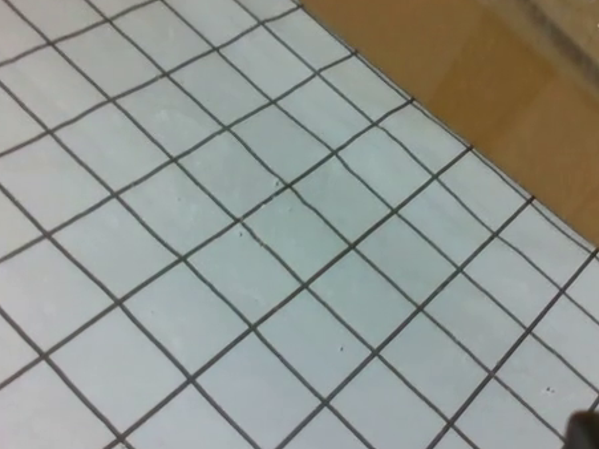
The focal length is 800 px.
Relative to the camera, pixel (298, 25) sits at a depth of 50.8 cm.
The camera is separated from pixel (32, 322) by 34.3 cm.
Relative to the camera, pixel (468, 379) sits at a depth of 39.3 cm.
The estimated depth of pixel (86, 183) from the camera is 39.3 cm.
